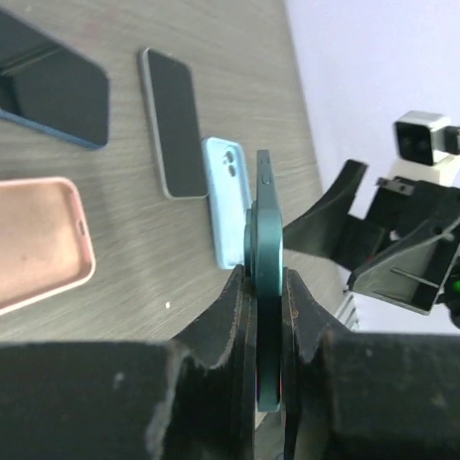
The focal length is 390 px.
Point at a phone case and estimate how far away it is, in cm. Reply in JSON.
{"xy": [24, 243], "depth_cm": 24.7}
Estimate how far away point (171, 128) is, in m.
0.385
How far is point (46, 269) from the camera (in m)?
0.257
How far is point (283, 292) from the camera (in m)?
0.111
